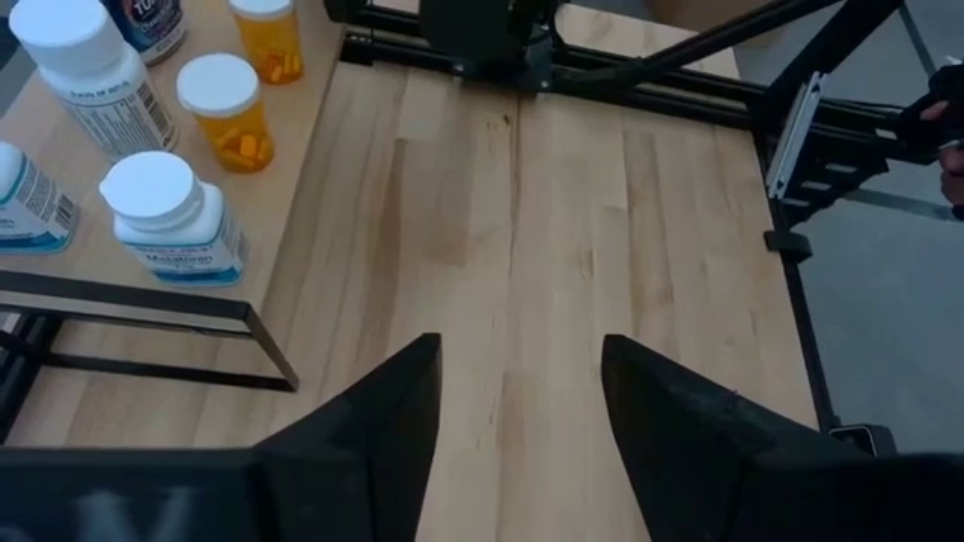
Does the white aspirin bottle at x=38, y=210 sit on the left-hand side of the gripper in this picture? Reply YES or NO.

YES

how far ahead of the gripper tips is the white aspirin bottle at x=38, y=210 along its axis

About 16.4cm

